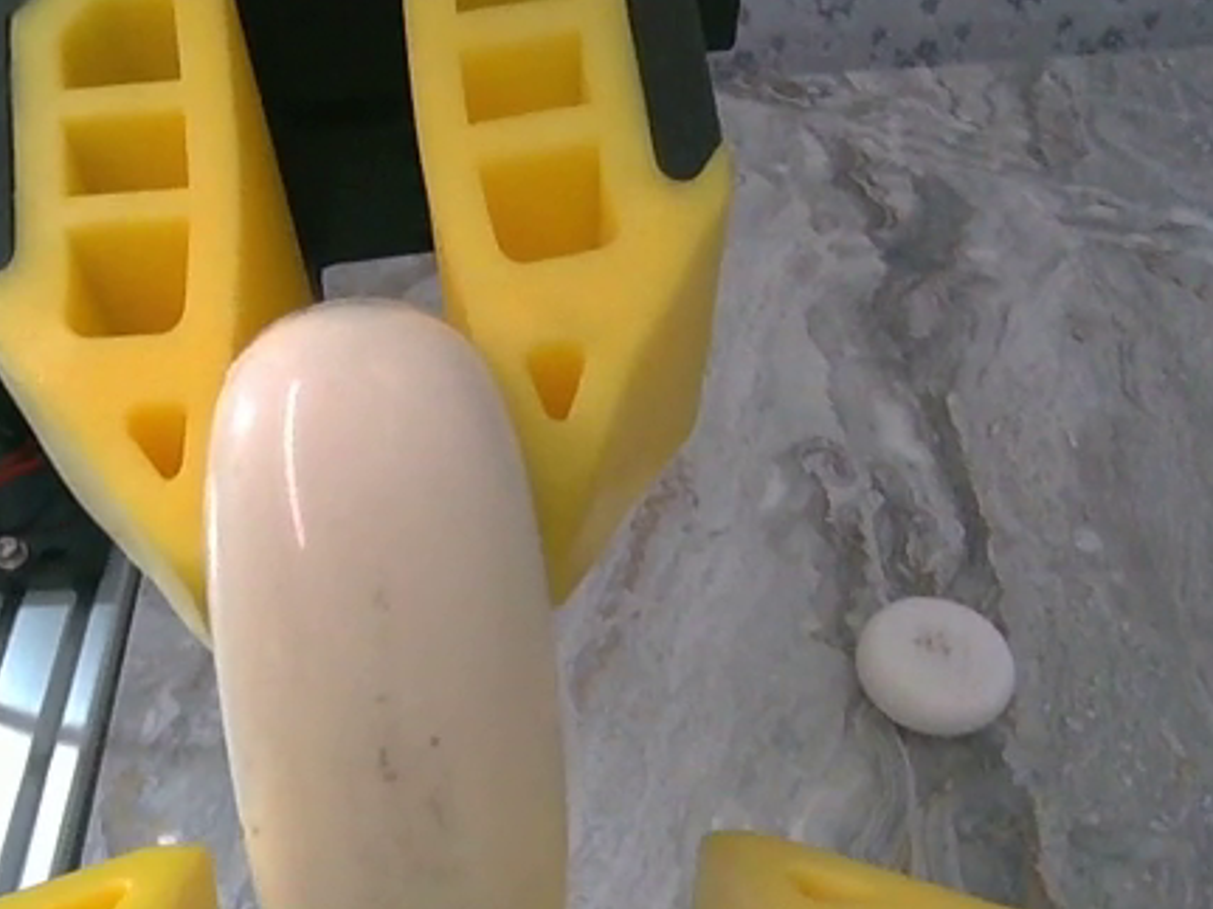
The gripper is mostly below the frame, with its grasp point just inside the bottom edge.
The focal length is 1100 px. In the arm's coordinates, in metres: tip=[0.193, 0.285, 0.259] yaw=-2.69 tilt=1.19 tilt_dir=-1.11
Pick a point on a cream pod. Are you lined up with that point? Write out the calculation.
Cream pod: pixel (381, 623)
Going straight down, the gripper lands at: (458, 892)
Gap right in the image ≈ -0.004 m
Gap up in the image ≈ 0.002 m
Image right, in the arm's axes = (cos(yaw), sin(yaw)) = (cos(-2.69), sin(-2.69)) = (-0.900, -0.436)
Image up, in the arm's axes = (-sin(yaw), cos(yaw)) = (0.436, -0.900)
Move = gap right · image right + gap up · image up = -0.004 · (-0.900, -0.436) + 0.002 · (0.436, -0.900) = (0.004, 0.000) m
Goal = tip + move = (0.193, 0.285) + (0.004, 0.000) = (0.197, 0.285) m
Distance to move = √(0.004² + 0.000²) = 0.004 m
Lined up (within 0.02 m)? 0.004 < 0.02, so yes
